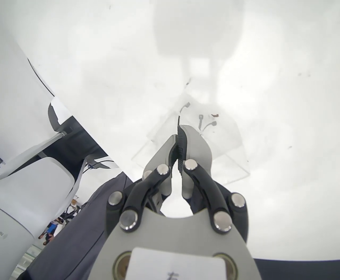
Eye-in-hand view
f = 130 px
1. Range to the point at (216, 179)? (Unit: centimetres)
19.3 centimetres
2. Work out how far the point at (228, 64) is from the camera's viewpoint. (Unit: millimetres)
107 millimetres
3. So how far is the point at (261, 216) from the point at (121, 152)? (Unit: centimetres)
26.8 centimetres
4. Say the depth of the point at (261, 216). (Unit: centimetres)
21.9 centimetres
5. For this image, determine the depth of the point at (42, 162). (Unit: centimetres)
37.0 centimetres
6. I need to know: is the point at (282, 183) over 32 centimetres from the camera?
No
